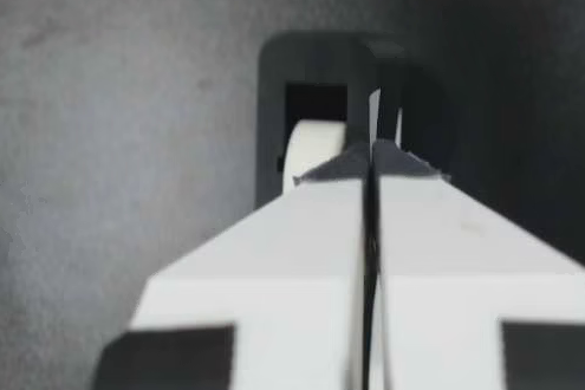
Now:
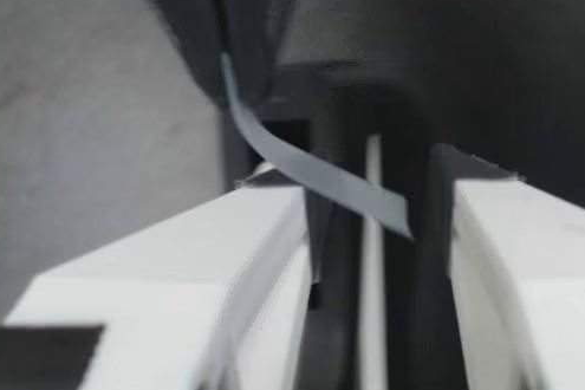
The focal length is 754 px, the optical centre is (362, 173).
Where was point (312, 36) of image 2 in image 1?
[349, 7]
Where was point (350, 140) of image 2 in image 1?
[380, 110]
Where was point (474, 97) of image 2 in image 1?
[498, 84]
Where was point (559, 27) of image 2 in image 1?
out of view
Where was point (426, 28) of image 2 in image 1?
[459, 13]
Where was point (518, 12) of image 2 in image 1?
[549, 8]
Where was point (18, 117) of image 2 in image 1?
[50, 52]
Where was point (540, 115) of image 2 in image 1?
[560, 108]
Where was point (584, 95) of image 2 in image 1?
out of view
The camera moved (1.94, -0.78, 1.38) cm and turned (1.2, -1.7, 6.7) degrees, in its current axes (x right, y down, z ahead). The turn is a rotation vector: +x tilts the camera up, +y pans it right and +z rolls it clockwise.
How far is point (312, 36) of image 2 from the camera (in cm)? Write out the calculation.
Same point in image 1: (349, 7)
Lens distortion: small
Without the rotation = (349, 7) rotated by (-1.2, 1.7, -6.7) degrees = (353, 25)
Shift in x = 353 − 312 = 41 px
Pixels from centre = 353 − 362 = -9 px
Depth = (focal length × move right − pixels from centre × move ahead) / shift = (754 × 1.94 − (-9) × 1.38) / 41 = (1462.76 − (-12.42)) / 41 = 1475.18 / 41 = 36.0 cm
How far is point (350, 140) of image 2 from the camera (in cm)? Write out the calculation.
Same point in image 1: (380, 110)
Lens distortion: small
Without the rotation = (380, 110) rotated by (-1.2, 1.7, -6.7) degrees = (396, 123)
Shift in x = 396 − 350 = 46 px
Pixels from centre = 396 − 362 = 34 px
Depth = (focal length × move right − pixels from centre × move ahead) / shift = (754 × 1.94 − 34 × 1.38) / 46 = (1462.76 − 46.92) / 46 = 1415.84 / 46 = 30.8 cm
